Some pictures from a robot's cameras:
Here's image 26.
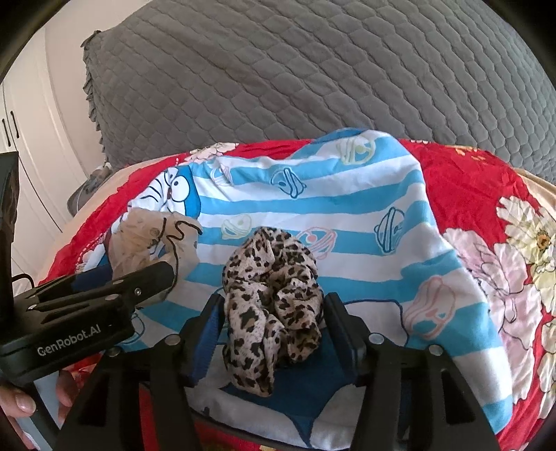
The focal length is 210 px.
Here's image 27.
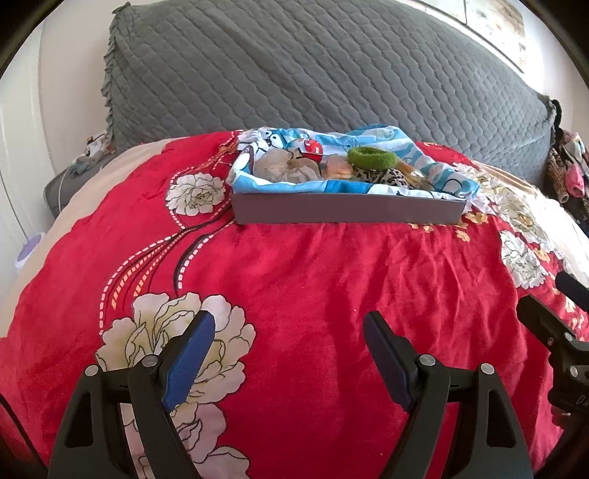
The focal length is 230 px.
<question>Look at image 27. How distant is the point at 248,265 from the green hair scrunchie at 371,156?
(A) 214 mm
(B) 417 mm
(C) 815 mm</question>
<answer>(A)</answer>
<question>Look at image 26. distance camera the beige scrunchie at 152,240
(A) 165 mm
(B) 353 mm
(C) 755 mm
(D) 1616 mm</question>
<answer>(A)</answer>
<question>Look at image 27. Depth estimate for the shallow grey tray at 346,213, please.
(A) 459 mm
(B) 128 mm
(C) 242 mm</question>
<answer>(C)</answer>
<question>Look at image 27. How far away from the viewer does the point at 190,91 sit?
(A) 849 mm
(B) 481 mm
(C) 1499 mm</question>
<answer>(B)</answer>
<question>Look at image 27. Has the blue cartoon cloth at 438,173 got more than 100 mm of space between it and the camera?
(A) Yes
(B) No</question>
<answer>(A)</answer>
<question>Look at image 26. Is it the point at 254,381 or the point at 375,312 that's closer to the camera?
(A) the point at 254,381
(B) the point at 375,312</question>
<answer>(A)</answer>
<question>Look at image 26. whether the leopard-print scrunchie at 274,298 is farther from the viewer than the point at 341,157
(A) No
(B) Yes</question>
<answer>(A)</answer>
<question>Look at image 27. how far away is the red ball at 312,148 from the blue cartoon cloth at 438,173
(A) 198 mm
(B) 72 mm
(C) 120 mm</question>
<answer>(A)</answer>
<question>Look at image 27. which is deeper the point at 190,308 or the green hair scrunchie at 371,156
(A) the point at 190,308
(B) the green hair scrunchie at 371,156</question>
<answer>(B)</answer>
